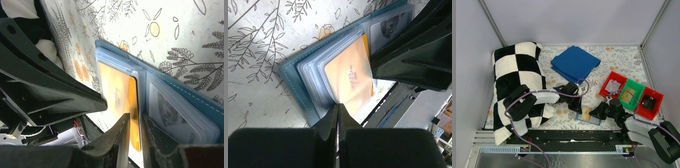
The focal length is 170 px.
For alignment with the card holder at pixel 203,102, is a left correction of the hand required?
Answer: No.
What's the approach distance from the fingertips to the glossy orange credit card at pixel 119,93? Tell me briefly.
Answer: Still 1.8 centimetres.
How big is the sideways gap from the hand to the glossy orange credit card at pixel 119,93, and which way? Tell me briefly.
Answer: Just about 1.4 centimetres to the left.
